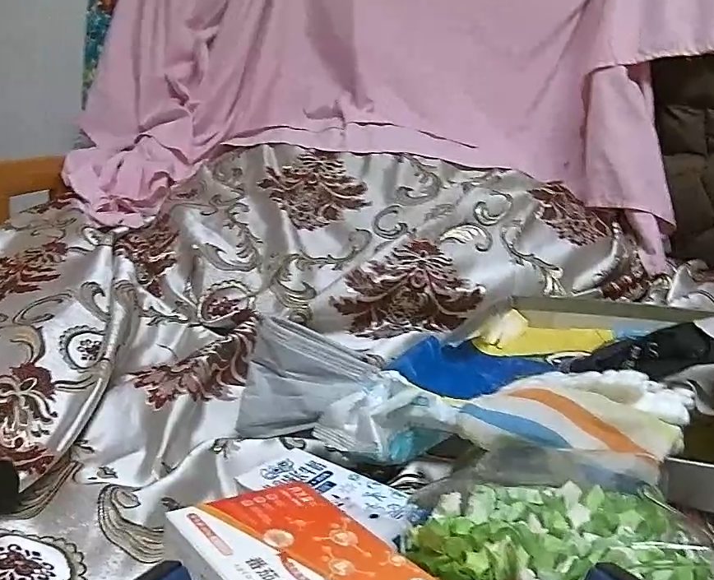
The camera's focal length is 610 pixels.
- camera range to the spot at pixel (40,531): 274 mm
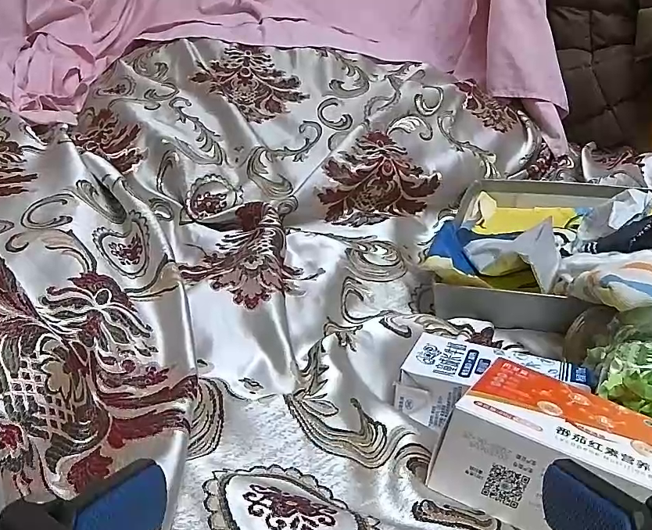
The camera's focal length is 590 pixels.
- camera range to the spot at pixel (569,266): 406 mm
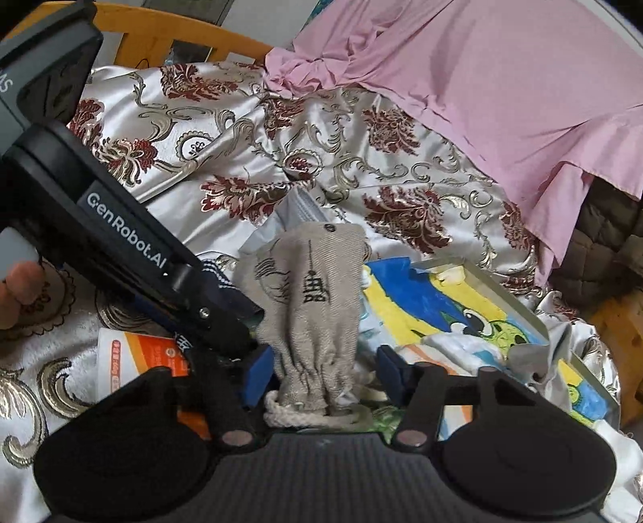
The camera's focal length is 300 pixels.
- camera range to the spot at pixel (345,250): 196 mm
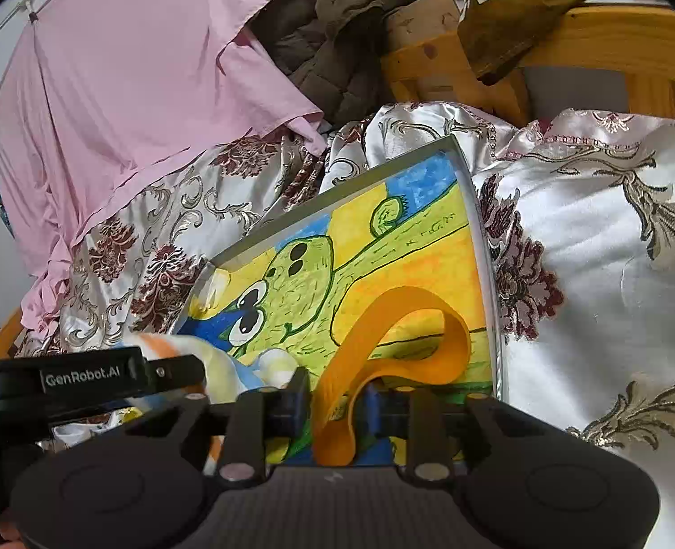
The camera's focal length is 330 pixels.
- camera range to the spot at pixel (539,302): 155 mm
